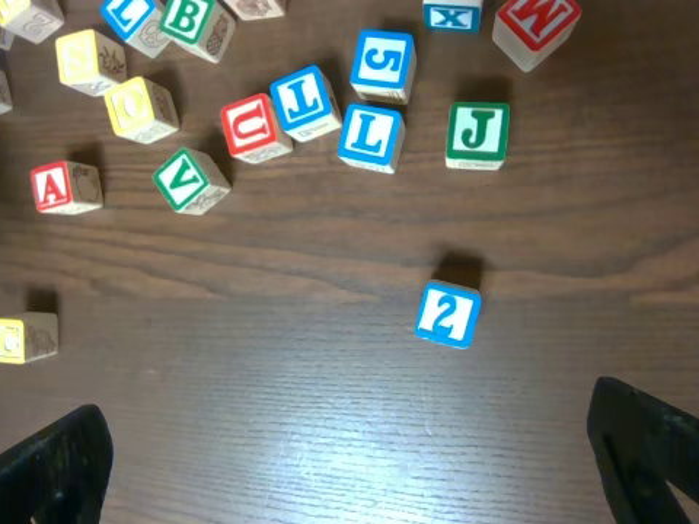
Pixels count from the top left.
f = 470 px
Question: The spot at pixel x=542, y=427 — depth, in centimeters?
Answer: 27.2 centimeters or so.

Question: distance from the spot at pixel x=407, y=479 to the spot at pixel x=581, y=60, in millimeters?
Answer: My estimate is 262 millimeters.

